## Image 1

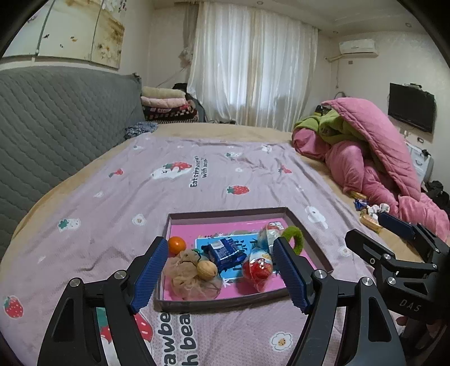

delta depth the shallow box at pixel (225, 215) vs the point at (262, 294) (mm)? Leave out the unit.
197

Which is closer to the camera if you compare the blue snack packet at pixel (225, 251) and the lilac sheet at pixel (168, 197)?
blue snack packet

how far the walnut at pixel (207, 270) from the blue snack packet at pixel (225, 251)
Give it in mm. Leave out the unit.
58

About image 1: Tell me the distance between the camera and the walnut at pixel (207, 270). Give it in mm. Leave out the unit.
256

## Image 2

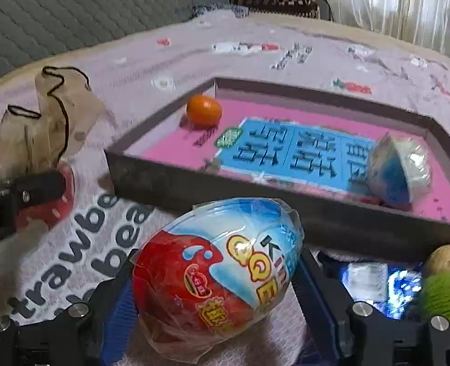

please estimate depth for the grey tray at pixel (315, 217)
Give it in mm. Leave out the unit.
159

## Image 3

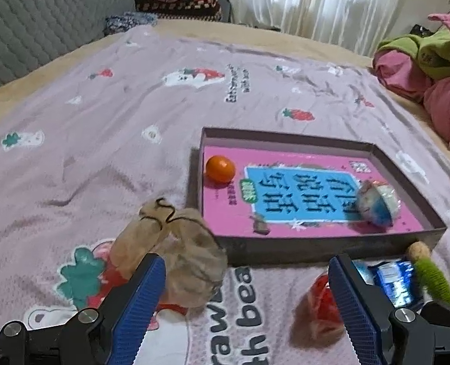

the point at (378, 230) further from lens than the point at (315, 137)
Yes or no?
No

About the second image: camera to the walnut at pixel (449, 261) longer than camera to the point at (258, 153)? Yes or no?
No

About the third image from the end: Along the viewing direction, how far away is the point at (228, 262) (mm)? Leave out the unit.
292

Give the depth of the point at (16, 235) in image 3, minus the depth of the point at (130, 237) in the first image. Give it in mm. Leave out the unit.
-111

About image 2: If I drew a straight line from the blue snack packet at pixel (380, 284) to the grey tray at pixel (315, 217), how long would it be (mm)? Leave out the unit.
56

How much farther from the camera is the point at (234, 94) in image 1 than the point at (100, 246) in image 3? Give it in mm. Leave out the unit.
2211

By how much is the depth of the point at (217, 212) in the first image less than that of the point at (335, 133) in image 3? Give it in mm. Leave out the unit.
127

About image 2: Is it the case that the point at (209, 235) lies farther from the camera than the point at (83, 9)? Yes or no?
No

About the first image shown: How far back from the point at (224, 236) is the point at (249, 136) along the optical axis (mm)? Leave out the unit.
862

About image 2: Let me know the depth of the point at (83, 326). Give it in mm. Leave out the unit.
66

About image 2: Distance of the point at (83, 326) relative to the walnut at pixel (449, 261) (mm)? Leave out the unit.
179

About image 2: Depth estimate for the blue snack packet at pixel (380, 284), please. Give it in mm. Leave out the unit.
119

